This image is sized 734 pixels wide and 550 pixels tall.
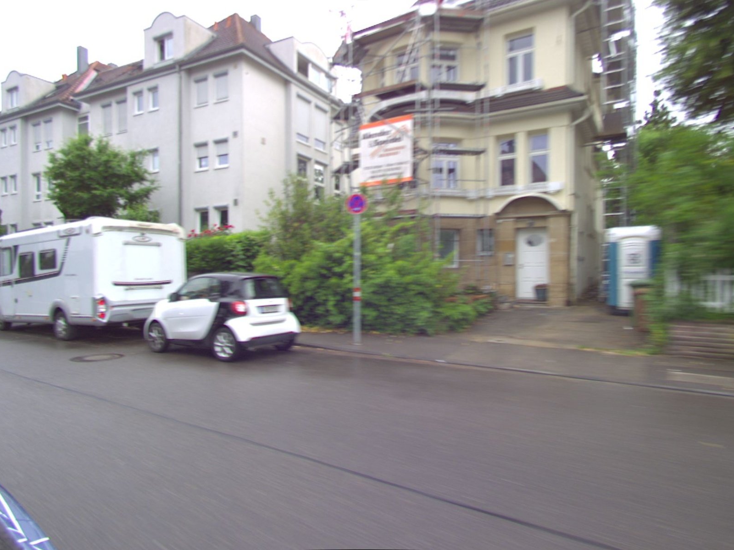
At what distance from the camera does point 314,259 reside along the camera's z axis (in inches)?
425

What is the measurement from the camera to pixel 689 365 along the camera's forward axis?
7.00 metres

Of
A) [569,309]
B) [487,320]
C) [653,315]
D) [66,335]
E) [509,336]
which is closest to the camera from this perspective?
[653,315]

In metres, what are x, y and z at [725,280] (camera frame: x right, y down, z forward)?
(5.79, 0.08, 7.40)

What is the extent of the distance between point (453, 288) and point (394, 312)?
156 centimetres

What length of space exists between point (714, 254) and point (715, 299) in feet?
2.81

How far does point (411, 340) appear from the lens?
9600 mm

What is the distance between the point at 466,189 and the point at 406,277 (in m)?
6.58

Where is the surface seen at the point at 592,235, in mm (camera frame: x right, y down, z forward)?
(9077, -1546, 18481)

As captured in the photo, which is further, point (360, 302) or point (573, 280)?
point (573, 280)

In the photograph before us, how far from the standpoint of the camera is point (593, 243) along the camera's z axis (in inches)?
756

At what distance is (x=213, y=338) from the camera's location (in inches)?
315

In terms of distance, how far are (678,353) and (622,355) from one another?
0.89m

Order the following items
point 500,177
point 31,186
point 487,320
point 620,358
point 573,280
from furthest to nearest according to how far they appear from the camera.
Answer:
point 31,186
point 500,177
point 573,280
point 487,320
point 620,358

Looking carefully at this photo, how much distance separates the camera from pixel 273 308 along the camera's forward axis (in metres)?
8.35

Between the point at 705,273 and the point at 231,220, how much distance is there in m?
16.8

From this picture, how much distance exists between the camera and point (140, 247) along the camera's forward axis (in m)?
10.5

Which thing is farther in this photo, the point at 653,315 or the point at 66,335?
the point at 66,335

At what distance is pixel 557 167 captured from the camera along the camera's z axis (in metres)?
14.2

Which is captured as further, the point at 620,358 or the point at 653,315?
the point at 653,315

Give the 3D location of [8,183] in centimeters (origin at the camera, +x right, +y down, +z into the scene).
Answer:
(-2131, -532, 2713)

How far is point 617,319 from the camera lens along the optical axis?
1157 centimetres

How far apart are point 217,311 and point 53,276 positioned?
17.2ft
